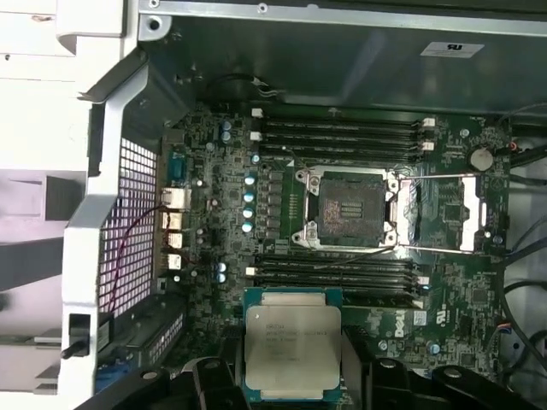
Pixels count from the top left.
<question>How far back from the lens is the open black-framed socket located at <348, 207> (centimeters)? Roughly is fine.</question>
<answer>Approximately 30 cm.</answer>
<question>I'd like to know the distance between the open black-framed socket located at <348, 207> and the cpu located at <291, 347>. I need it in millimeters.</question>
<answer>Approximately 179 mm.</answer>
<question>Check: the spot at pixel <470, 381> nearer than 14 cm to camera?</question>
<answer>Yes.</answer>
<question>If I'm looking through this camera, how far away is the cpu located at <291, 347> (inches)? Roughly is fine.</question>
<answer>Approximately 6 in.</answer>
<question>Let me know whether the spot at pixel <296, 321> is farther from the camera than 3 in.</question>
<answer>Yes.</answer>
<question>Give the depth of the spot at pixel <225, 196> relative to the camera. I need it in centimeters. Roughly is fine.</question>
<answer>Approximately 31 cm.</answer>
